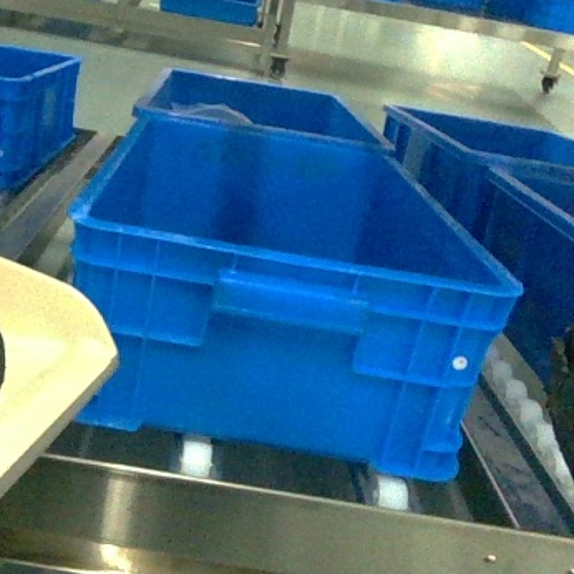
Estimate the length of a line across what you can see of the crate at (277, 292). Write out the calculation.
Physical size ≈ 29.0 cm
Edge pixels: (75, 259), (499, 330)
Size in pixels = √((499 − 75)² + (330 − 259)²) = 430 px
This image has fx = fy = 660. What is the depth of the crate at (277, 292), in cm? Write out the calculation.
Depth = focal length × physical size ÷ size in pixels = 660 × 29.0 ÷ 430 = 44.5 cm
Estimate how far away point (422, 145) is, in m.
1.030
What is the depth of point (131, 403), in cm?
49.4
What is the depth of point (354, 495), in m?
0.491
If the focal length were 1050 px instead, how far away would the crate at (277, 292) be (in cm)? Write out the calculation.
Depth = focal length × physical size ÷ size in pixels = 1050 × 29.0 ÷ 430 = 70.8 cm
